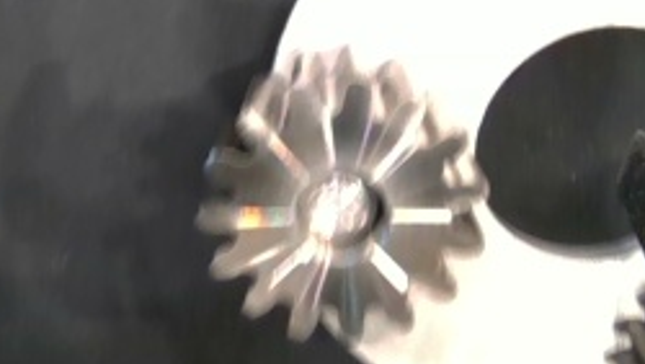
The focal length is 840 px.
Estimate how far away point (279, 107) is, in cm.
14.8
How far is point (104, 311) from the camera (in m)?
0.206
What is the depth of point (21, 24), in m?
0.183
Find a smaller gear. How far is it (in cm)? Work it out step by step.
Location: (347, 200)
Opposite edges: (250, 288), (433, 113)
Apparent size = √((433 − 250)² + (288 − 113)²) = 253 px
Real size ≈ 4.5 cm
Depth = focal length × real size ÷ apparent size = 840 × 4.5 ÷ 253 = 14.9 cm
